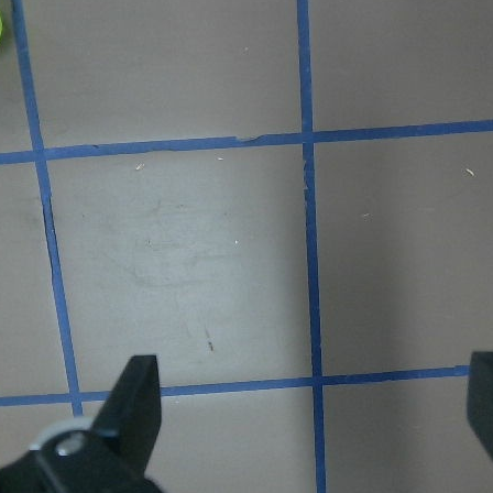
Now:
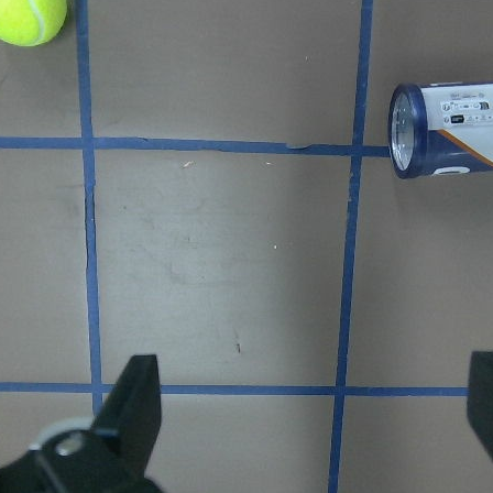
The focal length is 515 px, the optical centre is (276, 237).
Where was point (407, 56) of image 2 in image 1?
[348, 37]
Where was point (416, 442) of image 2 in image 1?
[401, 427]
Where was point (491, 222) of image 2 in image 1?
[453, 198]
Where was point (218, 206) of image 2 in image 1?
[174, 206]
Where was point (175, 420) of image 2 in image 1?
hidden
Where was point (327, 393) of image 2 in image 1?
[305, 384]
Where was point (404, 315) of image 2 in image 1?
[374, 299]
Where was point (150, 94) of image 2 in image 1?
[94, 100]
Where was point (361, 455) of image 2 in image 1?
[346, 444]
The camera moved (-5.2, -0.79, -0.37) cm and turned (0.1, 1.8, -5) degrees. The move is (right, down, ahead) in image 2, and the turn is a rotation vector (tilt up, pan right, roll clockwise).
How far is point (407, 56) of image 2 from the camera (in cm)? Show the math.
Same point in image 1: (348, 37)
Lens distortion: small
Corrected for the turn = (348, 37) rotated by (-0.1, -1.8, 5) degrees = (349, 45)
Disparity in x = 349 − 407 = -58 px
Pixels from centre = 349 − 276 = 73 px
Depth = (focal length × move right − pixels from centre × move ahead) ÷ disparity = (515 × (-5.2) − 73 × (-0.37)) ÷ (-58) = (-2678 − (-27.01)) ÷ (-58) = -2650.99 ÷ (-58) = 45.7 cm
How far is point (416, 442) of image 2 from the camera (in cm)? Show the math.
Same point in image 1: (401, 427)
Lens distortion: small
Corrected for the turn = (401, 427) rotated by (-0.1, -1.8, 5) degrees = (367, 436)
Disparity in x = 367 − 416 = -49 px
Pixels from centre = 367 − 276 = 91 px
Depth = (focal length × move right − pixels from centre × move ahead) ÷ disparity = (515 × (-5.2) − 91 × (-0.37)) ÷ (-49) = (-2678 − (-33.67)) ÷ (-49) = -2644.33 ÷ (-49) = 54.0 cm
